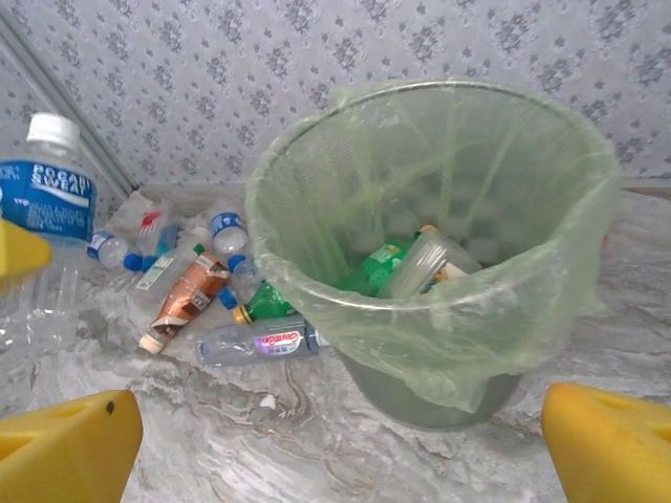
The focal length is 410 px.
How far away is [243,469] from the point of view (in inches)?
18.45

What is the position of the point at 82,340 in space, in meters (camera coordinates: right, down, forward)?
(-0.418, 0.145, 0.666)

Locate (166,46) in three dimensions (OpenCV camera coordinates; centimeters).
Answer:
(-28.8, -34.7, 68.5)

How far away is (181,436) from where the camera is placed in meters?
0.51

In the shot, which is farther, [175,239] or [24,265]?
[175,239]

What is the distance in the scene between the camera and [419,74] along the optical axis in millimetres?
611

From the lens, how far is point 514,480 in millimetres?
401

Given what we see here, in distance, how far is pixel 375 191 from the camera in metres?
0.46

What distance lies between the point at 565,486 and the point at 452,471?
38.3cm

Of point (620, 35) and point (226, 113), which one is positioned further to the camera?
point (226, 113)

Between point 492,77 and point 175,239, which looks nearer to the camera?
point 492,77

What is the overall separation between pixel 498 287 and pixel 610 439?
145 mm

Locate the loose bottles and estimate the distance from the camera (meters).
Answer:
[271, 303], 0.565 meters

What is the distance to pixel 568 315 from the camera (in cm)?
21.8

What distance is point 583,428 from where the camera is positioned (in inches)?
3.10

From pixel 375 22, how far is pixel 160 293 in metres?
0.51

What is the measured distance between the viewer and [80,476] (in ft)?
0.24

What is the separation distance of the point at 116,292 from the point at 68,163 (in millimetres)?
495
